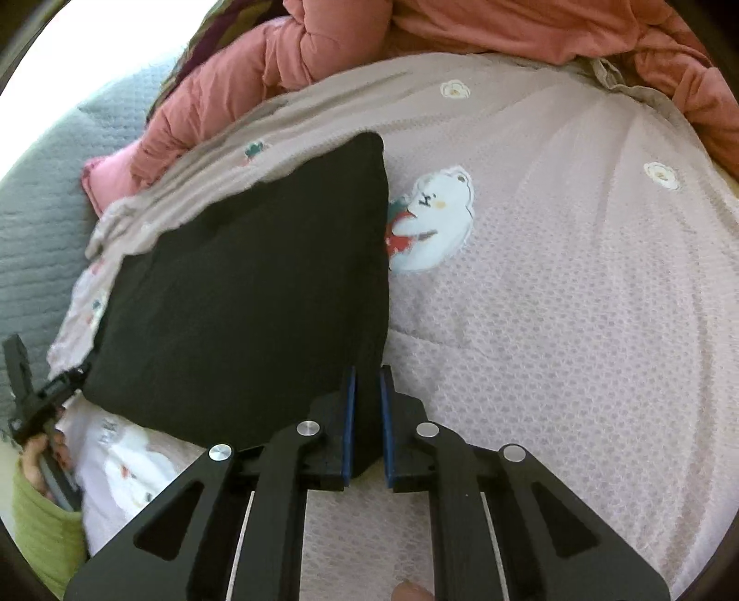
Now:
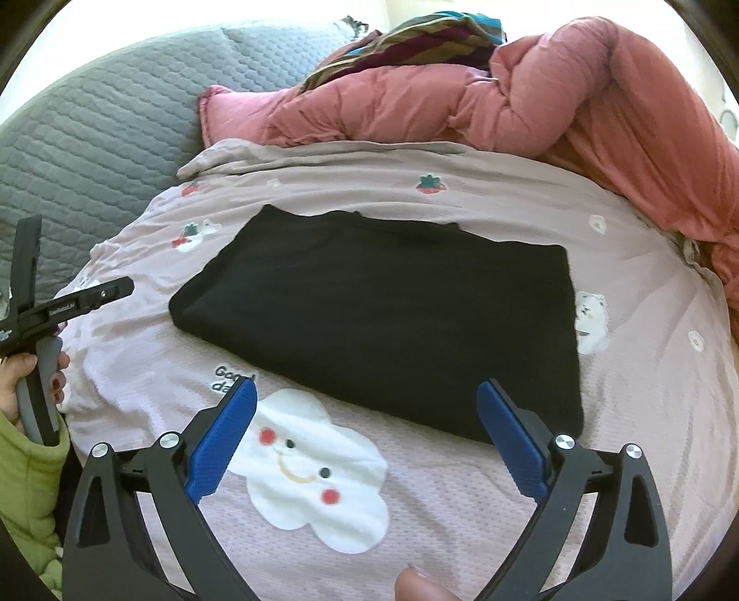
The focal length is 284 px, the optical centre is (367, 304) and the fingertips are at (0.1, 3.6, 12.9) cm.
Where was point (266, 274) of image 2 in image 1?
[114, 326]
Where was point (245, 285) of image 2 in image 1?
[104, 343]
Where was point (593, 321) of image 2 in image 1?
[446, 210]
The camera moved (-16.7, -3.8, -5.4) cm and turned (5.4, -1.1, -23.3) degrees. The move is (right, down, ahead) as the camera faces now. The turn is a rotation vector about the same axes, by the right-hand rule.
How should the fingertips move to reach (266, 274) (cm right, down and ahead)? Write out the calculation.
Match in image 1: (114, 326)
Lens distortion: too large to triangulate
Depth ≈ 29.0 cm
Right of the camera ≈ -10.8 cm
Down from the camera ≈ -3.2 cm
From the fingertips = (right, down, depth) - fingertips = (-10.8, -3.2, 29.0) - (0.1, 3.6, 12.9) = (-10.9, -6.8, 16.1) cm
Would closing now pinch that exact spot? no
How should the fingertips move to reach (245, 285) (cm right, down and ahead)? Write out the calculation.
Match in image 1: (104, 343)
Lens distortion: too large to triangulate
Depth ≈ 27.9 cm
Right of the camera ≈ -12.8 cm
Down from the camera ≈ -2.0 cm
From the fingertips = (right, down, depth) - fingertips = (-12.8, -2.0, 27.9) - (0.1, 3.6, 12.9) = (-12.9, -5.6, 15.0) cm
Would closing now pinch that exact spot? no
